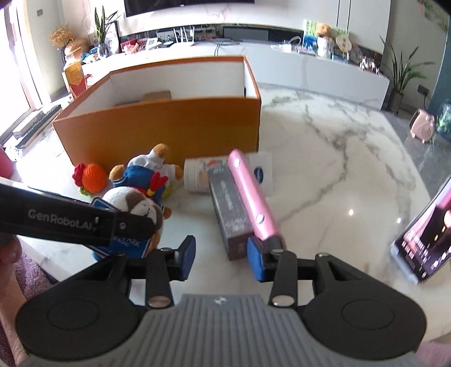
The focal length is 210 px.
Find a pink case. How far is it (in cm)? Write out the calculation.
Position in the image: (250, 194)
Endpoints: (241, 198), (261, 190)
Size in pixels = sqrt((261 - 241)^2 + (198 - 190)^2) = 22 px
Physical size ≈ 1.9 cm
Depth = focal length * physical size / size in pixels = 210 * 1.9 / 22 = 18.1 cm
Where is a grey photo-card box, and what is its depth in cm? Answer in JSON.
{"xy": [230, 217], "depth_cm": 18.3}
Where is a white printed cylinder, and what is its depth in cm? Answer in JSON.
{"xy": [197, 175], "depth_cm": 25.7}
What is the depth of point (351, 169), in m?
0.301
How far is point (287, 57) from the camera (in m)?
1.312
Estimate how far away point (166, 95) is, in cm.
38.6
